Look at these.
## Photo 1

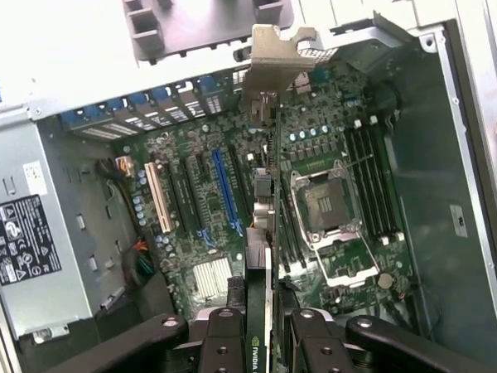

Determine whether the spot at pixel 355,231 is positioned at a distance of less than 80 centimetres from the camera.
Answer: yes
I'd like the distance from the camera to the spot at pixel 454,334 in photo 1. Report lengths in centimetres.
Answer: around 35.8 centimetres
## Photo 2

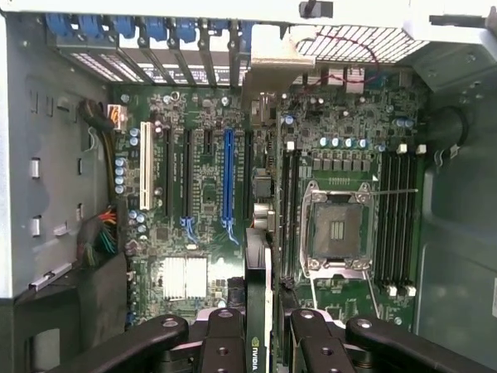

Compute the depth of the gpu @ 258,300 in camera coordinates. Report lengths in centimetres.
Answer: around 12.9 centimetres
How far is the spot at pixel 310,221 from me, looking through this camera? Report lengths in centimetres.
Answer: around 34.1 centimetres
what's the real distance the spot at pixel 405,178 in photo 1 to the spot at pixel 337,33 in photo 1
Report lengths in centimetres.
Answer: around 19.8 centimetres
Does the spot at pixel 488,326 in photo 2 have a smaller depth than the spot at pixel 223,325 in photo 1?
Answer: no
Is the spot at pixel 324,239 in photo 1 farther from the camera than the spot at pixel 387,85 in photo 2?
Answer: yes
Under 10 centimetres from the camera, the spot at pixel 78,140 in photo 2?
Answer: no
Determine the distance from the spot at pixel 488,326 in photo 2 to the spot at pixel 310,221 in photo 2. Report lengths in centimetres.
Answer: around 16.7 centimetres
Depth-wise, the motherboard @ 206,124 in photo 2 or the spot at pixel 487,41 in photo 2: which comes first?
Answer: the spot at pixel 487,41 in photo 2
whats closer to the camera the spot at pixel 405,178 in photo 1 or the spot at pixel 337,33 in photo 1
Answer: the spot at pixel 337,33 in photo 1
